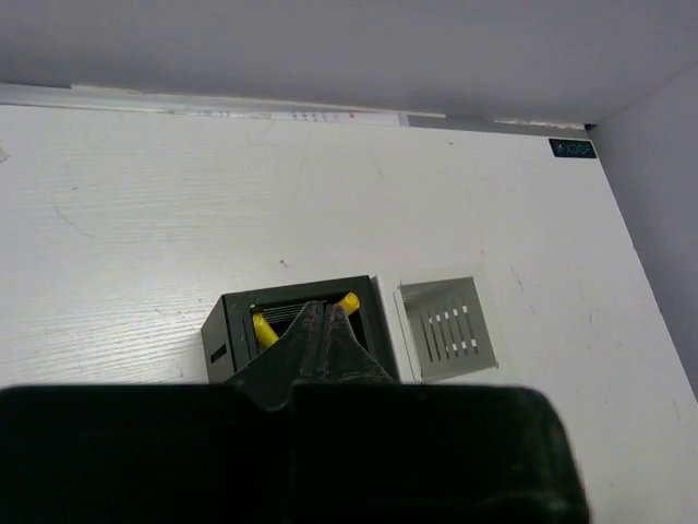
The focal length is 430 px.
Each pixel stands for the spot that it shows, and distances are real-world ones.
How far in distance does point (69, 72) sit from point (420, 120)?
412 millimetres

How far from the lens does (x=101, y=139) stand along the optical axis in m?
0.398

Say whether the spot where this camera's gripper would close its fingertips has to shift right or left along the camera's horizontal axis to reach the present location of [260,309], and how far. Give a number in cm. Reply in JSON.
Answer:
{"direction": "left", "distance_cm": 4.8}

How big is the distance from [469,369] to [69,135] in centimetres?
41.3

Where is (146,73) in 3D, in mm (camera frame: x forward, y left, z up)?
(424, 194, 192)

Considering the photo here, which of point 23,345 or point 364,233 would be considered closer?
point 23,345

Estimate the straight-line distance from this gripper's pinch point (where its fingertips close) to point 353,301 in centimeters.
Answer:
15.1

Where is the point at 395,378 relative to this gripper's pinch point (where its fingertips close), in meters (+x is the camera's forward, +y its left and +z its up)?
(0.148, -0.043, -0.061)

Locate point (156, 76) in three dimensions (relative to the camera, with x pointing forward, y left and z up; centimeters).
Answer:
(43.1, 18.7, 19.2)

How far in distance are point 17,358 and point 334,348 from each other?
33.4 cm

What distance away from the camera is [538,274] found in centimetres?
57.5

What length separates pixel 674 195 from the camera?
0.671m

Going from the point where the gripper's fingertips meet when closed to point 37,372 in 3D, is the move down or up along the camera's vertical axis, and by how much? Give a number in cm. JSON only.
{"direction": "down", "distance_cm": 6.5}

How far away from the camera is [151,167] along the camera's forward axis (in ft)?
1.340

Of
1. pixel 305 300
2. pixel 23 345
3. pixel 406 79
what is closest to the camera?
pixel 305 300

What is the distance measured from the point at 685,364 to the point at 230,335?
2.414 feet

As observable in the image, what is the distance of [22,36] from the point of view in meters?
0.357

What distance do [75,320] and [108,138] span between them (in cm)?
17.4

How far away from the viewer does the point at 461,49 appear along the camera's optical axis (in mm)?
484

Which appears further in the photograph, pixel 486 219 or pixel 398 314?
pixel 486 219

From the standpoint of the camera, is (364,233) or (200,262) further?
(364,233)

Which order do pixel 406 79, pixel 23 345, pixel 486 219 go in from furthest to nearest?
pixel 486 219 → pixel 406 79 → pixel 23 345

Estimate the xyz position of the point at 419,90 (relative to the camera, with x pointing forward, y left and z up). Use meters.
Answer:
(0.545, -0.100, 0.225)

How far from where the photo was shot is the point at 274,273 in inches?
16.77

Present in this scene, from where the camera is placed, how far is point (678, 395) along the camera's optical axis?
2.020 feet

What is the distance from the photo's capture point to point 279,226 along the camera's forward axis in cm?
44.4

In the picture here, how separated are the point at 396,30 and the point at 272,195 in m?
0.212
